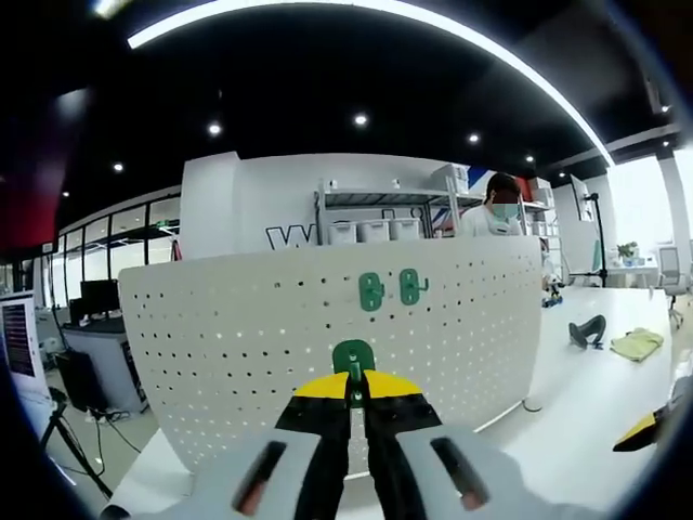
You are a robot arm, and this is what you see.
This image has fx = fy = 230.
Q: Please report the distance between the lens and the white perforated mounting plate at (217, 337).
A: I'd estimate 8.8 inches.
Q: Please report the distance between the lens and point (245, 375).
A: I'd estimate 9.0 inches.
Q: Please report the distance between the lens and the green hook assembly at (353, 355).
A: I'd estimate 4.9 inches.
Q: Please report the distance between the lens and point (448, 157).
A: I'd estimate 125.3 inches.
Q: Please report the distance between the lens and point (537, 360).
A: I'd estimate 19.2 inches.
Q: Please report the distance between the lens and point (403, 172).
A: I'd estimate 116.7 inches.
